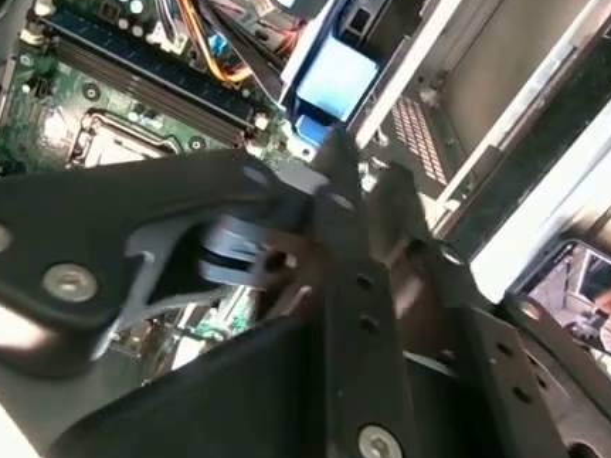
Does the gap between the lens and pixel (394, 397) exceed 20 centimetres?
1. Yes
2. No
2
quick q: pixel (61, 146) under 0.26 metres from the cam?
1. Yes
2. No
2
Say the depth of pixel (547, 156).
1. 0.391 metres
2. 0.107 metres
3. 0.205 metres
3
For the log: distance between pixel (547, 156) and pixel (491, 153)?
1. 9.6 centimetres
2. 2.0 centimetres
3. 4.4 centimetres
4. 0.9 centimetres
2
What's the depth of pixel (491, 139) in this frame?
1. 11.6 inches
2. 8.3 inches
2
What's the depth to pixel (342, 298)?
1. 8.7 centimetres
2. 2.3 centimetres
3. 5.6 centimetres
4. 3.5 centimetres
1
